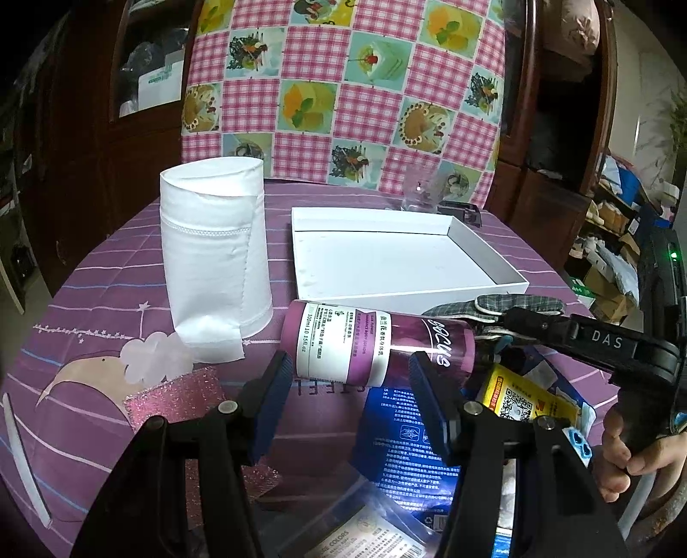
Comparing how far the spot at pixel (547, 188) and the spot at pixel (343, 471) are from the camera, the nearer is the spot at pixel (343, 471).
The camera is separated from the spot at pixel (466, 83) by 37.6 cm.
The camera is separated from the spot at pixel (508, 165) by 54.9 cm.
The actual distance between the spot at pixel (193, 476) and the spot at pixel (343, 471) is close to 9.0 cm.
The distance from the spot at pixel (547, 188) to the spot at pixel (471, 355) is 72.1 cm.
